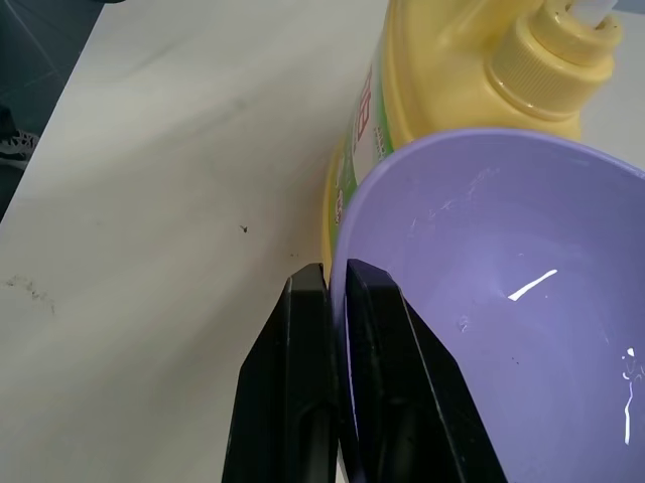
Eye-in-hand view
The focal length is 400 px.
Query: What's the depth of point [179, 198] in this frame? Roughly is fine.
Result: around 25 centimetres
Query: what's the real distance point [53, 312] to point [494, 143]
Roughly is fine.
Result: around 22 centimetres
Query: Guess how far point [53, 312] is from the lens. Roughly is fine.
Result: around 21 centimetres
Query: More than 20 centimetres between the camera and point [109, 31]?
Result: yes
